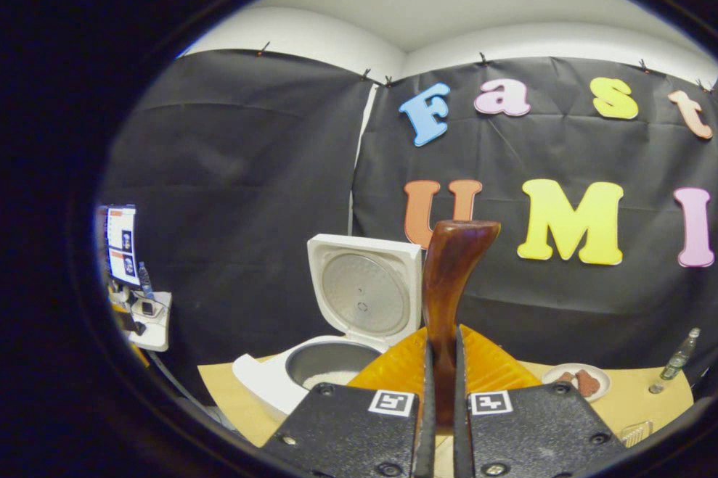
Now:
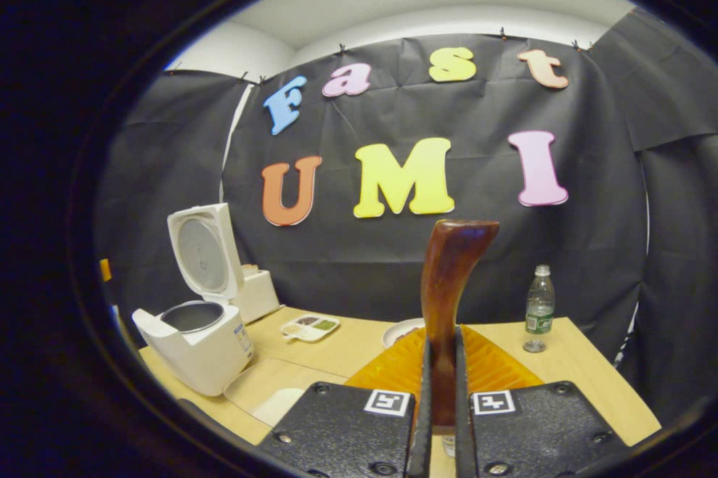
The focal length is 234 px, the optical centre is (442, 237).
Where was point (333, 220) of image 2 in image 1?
[496, 256]
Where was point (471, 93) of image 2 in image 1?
[638, 135]
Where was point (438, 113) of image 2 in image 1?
[609, 154]
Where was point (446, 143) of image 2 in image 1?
[619, 191]
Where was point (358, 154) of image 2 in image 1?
[525, 187]
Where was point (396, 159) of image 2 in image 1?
[568, 200]
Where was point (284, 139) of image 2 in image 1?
[431, 154]
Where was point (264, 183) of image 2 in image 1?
[408, 199]
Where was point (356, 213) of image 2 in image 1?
[521, 253]
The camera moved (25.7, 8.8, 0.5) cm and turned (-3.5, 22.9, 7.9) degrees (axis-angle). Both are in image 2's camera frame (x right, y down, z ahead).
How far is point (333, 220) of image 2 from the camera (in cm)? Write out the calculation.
Same point in image 1: (496, 256)
Lens distortion: too large to triangulate
Estimated depth ≈ 75.6 cm
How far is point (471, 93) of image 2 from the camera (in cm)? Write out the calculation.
Same point in image 1: (638, 135)
Lens distortion: too large to triangulate
Estimated depth ≈ 70.6 cm
